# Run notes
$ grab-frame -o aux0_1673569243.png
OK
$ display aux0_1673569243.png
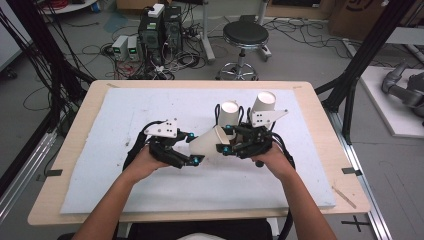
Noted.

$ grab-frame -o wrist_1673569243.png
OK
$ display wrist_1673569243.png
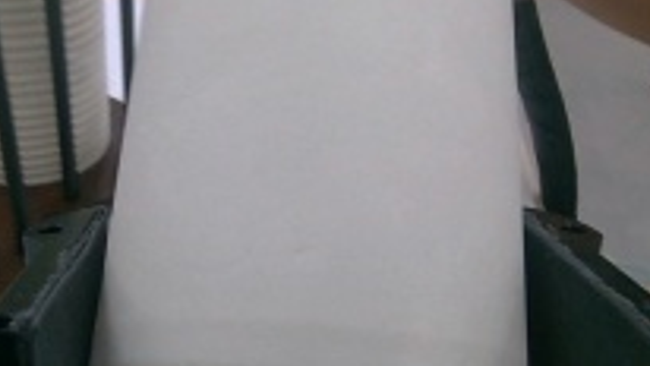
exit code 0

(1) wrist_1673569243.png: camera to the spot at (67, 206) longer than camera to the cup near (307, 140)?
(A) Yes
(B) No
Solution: (A)
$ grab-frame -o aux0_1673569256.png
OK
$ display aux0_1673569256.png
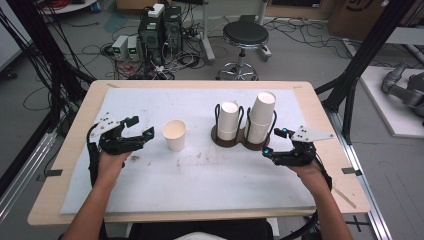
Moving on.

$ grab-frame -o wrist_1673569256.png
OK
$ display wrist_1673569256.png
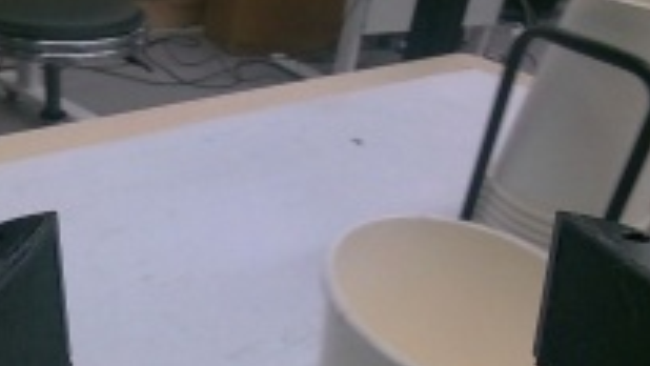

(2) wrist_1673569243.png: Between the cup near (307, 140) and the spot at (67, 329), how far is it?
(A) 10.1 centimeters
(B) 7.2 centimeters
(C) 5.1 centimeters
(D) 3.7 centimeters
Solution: (D)
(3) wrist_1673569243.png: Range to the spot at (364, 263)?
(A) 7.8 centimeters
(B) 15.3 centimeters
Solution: (A)
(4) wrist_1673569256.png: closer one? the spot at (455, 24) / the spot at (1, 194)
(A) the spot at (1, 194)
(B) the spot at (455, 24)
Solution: (A)
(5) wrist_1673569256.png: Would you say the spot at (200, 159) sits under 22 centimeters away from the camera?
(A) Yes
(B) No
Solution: (B)
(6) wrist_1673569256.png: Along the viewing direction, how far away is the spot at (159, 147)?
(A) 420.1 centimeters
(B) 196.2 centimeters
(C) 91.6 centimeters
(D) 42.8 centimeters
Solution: (D)
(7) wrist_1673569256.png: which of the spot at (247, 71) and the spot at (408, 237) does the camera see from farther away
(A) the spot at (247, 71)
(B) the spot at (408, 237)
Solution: (A)
